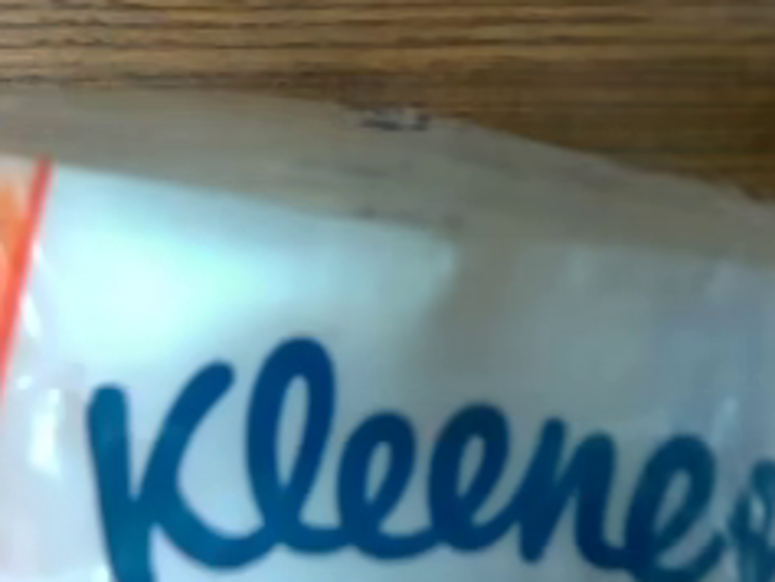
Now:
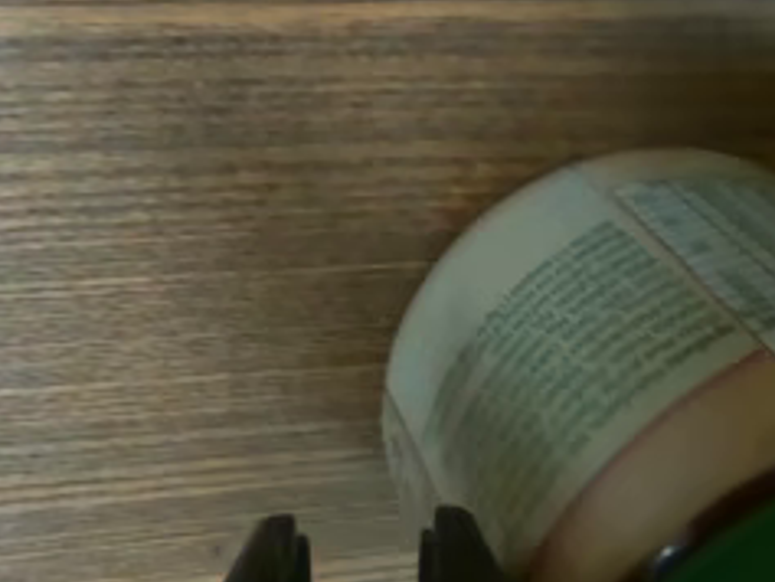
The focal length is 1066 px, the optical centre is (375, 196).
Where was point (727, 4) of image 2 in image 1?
[715, 47]
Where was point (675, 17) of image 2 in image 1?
[675, 57]
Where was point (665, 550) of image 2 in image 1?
moved
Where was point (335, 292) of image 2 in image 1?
hidden
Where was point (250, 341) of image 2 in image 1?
hidden
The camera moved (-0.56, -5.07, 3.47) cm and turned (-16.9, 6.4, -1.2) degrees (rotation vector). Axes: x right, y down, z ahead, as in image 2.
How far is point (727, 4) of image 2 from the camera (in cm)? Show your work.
In image 1: (715, 47)
Lens distortion: small
Without the rotation = (715, 47) rotated by (16.9, -6.4, 1.2) degrees = (618, -281)
Parallax in y = -281 - 4 = -285 px
Pixels from centre = -281 - 196 = -477 px
Depth = (focal length × move down - pixels from centre × move ahead) / parallax = (1066 × (-5.07) - (-477) × 3.47) / (-285) = (-5404.62 - (-1655.19)) / (-285) = -3749.43 / (-285) = 13.2 cm
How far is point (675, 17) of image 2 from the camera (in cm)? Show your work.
In image 1: (675, 57)
Lens distortion: small
Without the rotation = (675, 57) rotated by (16.9, -6.4, 1.2) degrees = (575, -272)
Parallax in y = -272 - 17 = -289 px
Pixels from centre = -272 - 196 = -468 px
Depth = (focal length × move down - pixels from centre × move ahead) / parallax = (1066 × (-5.07) - (-468) × 3.47) / (-289) = (-5404.62 - (-1623.96)) / (-289) = -3780.66 / (-289) = 13.1 cm
